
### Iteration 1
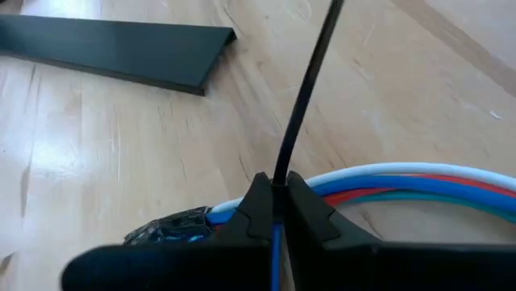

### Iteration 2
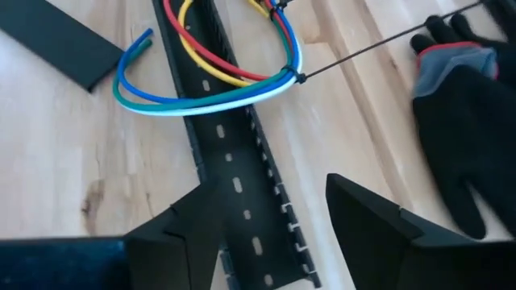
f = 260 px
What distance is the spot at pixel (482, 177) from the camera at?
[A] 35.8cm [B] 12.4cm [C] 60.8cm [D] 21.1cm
[D] 21.1cm
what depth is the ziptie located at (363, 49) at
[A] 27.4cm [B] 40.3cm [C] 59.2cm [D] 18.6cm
[A] 27.4cm
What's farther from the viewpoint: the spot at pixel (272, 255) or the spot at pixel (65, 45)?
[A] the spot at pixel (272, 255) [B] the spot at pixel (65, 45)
[B] the spot at pixel (65, 45)
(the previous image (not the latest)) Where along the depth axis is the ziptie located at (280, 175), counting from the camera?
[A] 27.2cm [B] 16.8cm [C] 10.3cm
[C] 10.3cm
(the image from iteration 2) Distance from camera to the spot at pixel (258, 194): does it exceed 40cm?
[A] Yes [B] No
[B] No
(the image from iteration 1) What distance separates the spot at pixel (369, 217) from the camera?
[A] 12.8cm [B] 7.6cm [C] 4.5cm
[A] 12.8cm
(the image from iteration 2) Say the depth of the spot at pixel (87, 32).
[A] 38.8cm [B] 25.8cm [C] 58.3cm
[B] 25.8cm
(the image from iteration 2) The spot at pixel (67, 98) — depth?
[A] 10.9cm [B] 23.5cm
[B] 23.5cm
